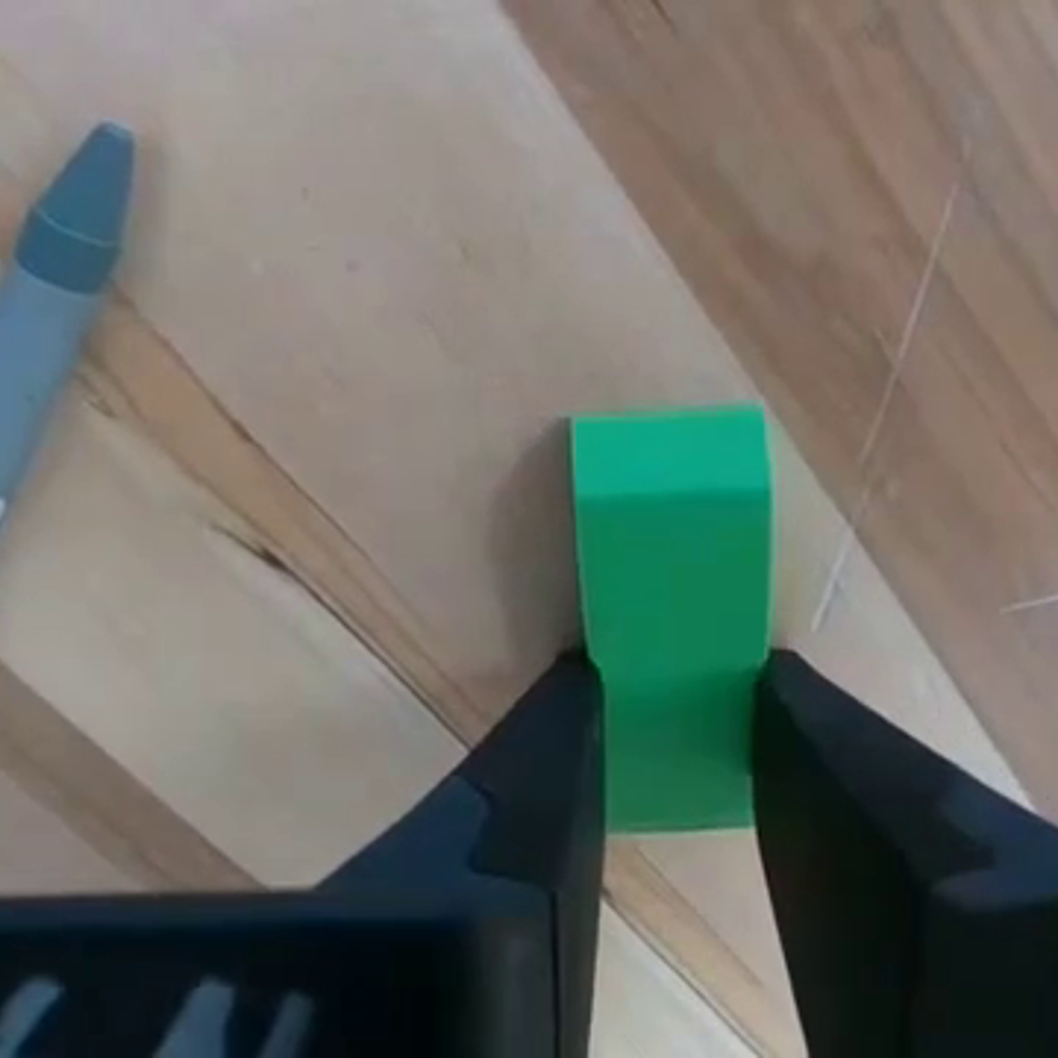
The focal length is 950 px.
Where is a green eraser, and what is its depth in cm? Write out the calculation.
Position in the image: (671, 468)
Endpoints: (587, 625), (768, 614)
Span in pixels = √((768 - 587)² + (625 - 614)²) = 181 px
Real span ≈ 1.8 cm
Depth = focal length × real span / span in pixels = 950 × 1.8 / 181 = 9.4 cm
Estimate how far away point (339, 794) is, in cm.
11.1
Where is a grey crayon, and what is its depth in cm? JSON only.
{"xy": [69, 236], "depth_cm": 8.2}
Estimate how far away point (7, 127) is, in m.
0.08
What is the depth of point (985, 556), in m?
0.10
